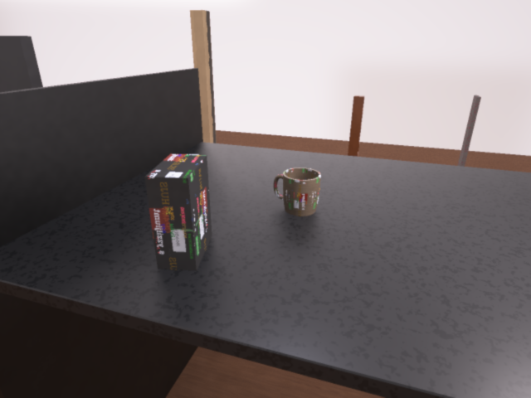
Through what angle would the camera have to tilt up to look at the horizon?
approx. 24 degrees

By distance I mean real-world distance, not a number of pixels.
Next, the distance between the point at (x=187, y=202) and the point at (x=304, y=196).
approx. 317 mm

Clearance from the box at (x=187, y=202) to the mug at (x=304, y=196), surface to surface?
approx. 195 mm

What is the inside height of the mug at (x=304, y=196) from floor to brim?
approx. 89 mm

